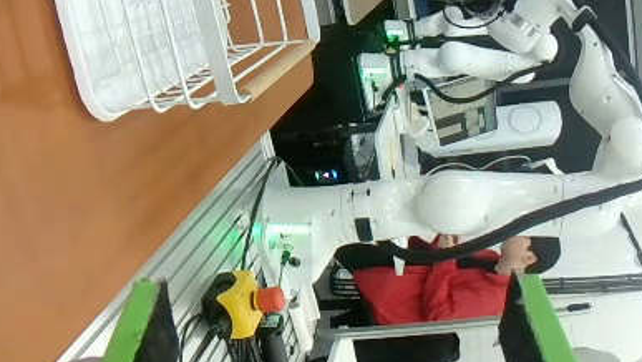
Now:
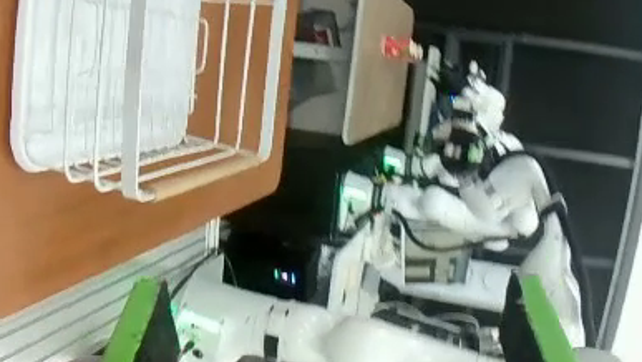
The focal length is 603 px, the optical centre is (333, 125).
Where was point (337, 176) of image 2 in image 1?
[353, 60]
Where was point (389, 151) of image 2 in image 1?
[388, 24]
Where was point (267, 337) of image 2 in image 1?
[358, 221]
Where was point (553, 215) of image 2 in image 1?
[585, 25]
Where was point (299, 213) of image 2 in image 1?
[323, 110]
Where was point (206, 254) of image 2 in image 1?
[268, 166]
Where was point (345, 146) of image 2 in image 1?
[351, 28]
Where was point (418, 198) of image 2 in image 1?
[436, 56]
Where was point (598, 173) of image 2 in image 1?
out of view
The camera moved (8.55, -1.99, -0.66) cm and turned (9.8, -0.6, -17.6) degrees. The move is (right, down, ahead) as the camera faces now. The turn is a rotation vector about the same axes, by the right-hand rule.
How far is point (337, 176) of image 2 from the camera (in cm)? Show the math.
Match in image 1: (353, 60)
Lens distortion: small
Corrected for the turn = (353, 60) rotated by (-9.8, 0.6, 17.6) degrees = (362, 172)
Shift in x = 362 - 337 = 25 px
Pixels from centre = 362 - 333 = 29 px
Depth = (focal length * move right - pixels from centre * move ahead) / shift = (603 * 8.55 - 29 * (-0.66)) / 25 = (5155.65 - (-19.14)) / 25 = 5174.79 / 25 = 207.0 cm
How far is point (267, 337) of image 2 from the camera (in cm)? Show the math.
Match in image 1: (358, 221)
Lens distortion: too large to triangulate
Estimated depth ≈ 99.0 cm
